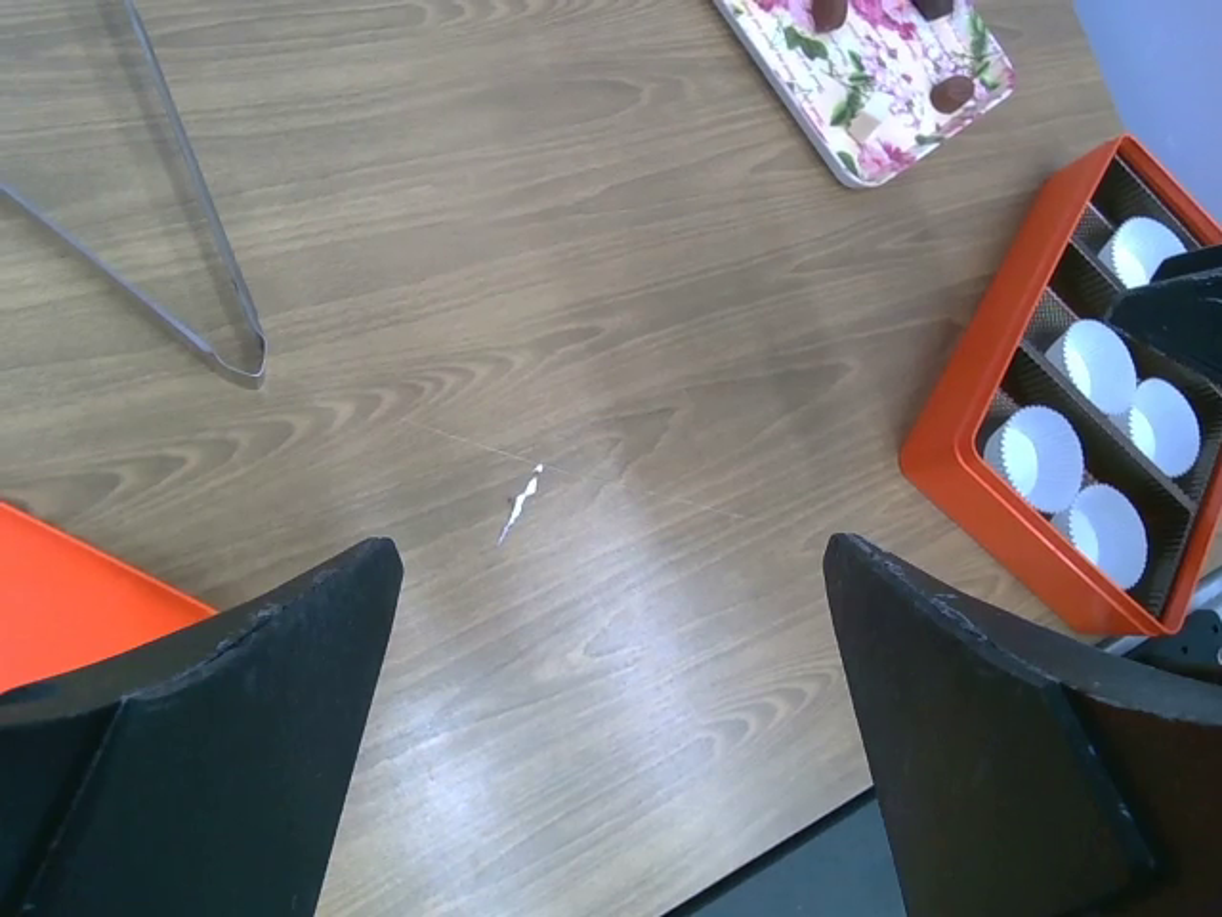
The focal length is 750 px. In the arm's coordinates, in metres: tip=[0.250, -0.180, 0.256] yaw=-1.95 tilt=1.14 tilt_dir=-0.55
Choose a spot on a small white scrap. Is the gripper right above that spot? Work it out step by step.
Small white scrap: at (518, 507)
Spot straight below the gripper: (448, 602)
Error right in the image: about 0.034 m
Error up in the image: about 0.050 m
Image right, in the arm's axes = (cos(yaw), sin(yaw)) = (cos(-1.95), sin(-1.95)) = (-0.370, -0.929)
Image up, in the arm's axes = (-sin(yaw), cos(yaw)) = (0.929, -0.370)
Move = error right * image right + error up * image up = 0.034 * (-0.370, -0.929) + 0.050 * (0.929, -0.370) = (0.034, -0.050) m
Target = tip + move = (0.250, -0.180) + (0.034, -0.050) = (0.284, -0.230) m
Distance to move = sqrt(0.034^2 + (-0.050)^2) = 0.060 m
Lined up (within 0.02 m)? 0.060 >= 0.02, so no
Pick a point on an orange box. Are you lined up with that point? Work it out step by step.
Orange box: at (974, 411)
Spot straight below the gripper: (448, 602)
Error right in the image: about 0.304 m
Error up in the image: about 0.116 m
Image right, in the arm's axes = (cos(yaw), sin(yaw)) = (cos(-1.95), sin(-1.95)) = (-0.370, -0.929)
Image up, in the arm's axes = (-sin(yaw), cos(yaw)) = (0.929, -0.370)
Move = error right * image right + error up * image up = 0.304 * (-0.370, -0.929) + 0.116 * (0.929, -0.370) = (-0.005, -0.325) m
Target = tip + move = (0.250, -0.180) + (-0.005, -0.325) = (0.245, -0.505) m
Distance to move = sqrt((-0.005)^2 + (-0.325)^2) = 0.325 m
Lined up (within 0.02 m)? 0.325 >= 0.02, so no
